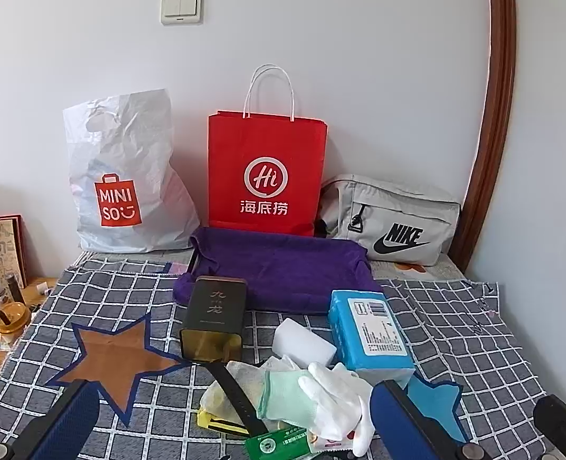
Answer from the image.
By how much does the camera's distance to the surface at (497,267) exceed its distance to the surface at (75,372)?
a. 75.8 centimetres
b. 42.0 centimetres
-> b. 42.0 centimetres
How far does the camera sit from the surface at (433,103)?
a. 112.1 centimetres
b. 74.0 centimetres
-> b. 74.0 centimetres
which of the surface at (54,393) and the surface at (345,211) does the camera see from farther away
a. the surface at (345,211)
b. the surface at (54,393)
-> a. the surface at (345,211)
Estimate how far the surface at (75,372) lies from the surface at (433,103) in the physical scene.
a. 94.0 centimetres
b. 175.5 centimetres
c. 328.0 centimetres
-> a. 94.0 centimetres
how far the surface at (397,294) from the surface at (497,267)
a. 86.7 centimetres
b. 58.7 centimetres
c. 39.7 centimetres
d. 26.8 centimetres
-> c. 39.7 centimetres
